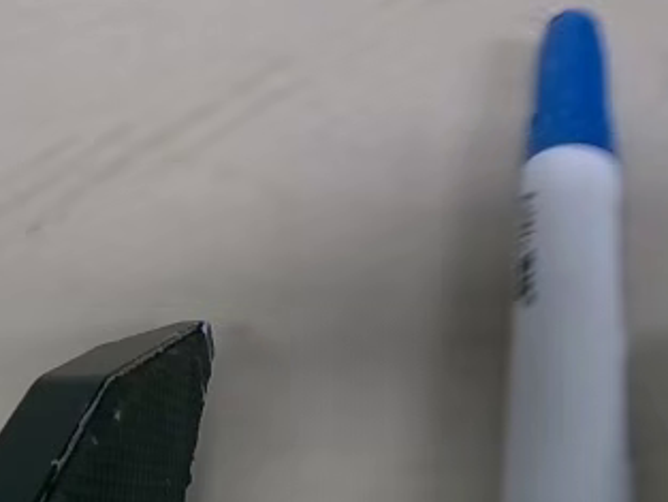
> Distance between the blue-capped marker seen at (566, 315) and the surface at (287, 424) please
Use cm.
roughly 3.6 cm
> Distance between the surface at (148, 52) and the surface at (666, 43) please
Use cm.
roughly 8.8 cm
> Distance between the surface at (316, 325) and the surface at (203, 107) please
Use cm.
roughly 4.7 cm
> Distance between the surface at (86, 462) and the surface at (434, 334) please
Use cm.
roughly 5.1 cm
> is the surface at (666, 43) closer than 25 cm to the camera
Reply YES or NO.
YES
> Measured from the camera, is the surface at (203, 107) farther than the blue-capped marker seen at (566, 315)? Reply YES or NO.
YES
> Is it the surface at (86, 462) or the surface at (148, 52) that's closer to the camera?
I'd say the surface at (86, 462).
